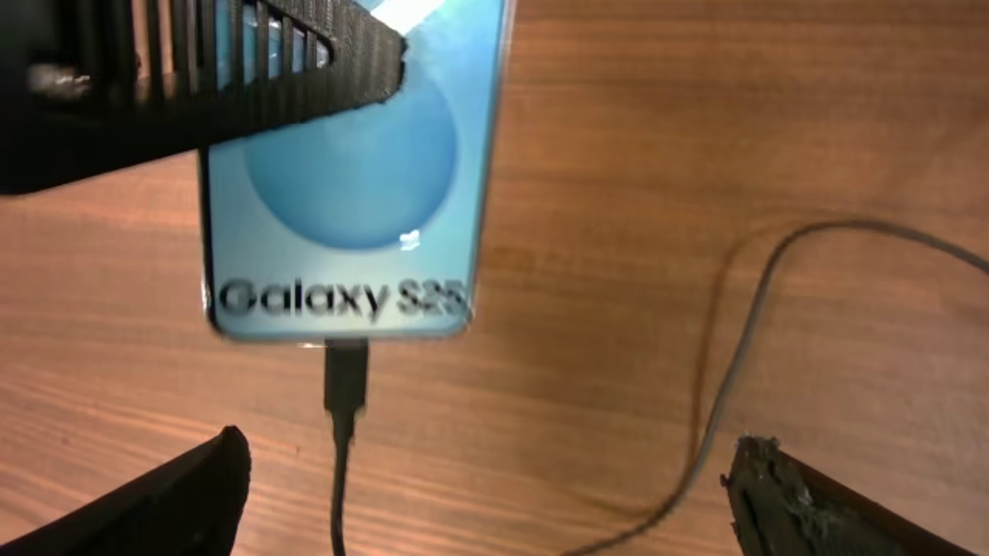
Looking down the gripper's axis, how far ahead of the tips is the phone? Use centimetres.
5.2 cm
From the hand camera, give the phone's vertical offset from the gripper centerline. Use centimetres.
3.7 cm up
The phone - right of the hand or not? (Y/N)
N
